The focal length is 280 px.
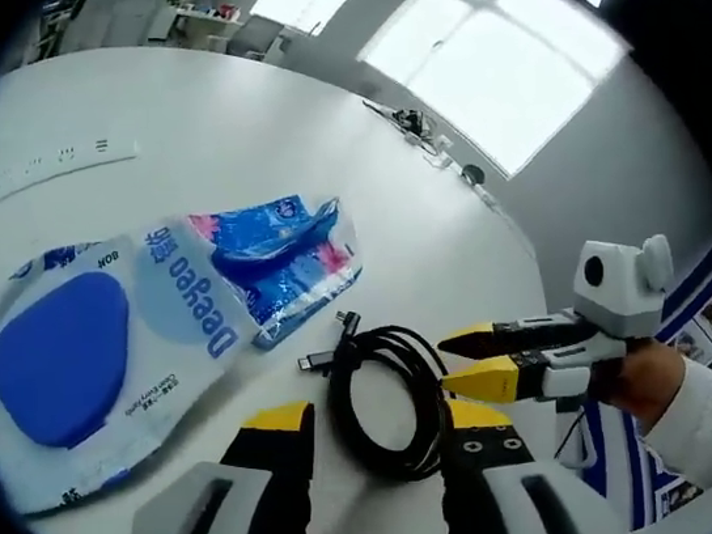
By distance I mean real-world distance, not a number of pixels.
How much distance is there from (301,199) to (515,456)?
286mm

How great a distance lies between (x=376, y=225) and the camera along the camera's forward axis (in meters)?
0.344

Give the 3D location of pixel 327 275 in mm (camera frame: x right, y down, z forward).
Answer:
(-23, 7, 229)

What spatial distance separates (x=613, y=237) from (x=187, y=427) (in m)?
2.354

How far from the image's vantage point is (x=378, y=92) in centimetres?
200.8

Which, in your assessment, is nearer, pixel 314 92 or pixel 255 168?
pixel 255 168

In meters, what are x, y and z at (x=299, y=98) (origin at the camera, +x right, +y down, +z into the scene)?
(-0.145, -0.408, 0.572)

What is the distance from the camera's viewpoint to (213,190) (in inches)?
8.70

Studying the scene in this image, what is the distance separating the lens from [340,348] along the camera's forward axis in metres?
0.173

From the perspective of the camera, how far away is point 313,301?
202 mm

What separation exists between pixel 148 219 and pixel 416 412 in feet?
0.823

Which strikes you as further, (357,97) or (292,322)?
(357,97)

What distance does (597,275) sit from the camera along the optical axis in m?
0.144

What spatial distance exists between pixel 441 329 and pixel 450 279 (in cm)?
11.1

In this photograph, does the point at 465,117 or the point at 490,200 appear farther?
the point at 465,117

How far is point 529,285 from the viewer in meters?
0.648

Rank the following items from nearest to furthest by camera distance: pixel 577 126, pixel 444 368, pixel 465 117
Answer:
pixel 444 368 → pixel 577 126 → pixel 465 117

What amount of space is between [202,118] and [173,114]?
0.043m

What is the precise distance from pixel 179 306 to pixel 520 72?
236.4 cm

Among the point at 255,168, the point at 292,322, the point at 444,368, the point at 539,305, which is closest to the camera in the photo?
the point at 292,322

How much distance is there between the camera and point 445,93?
178.4cm

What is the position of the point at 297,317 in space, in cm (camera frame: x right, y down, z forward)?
(-4.0, 3.4, 18.4)

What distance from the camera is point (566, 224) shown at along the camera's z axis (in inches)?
61.70
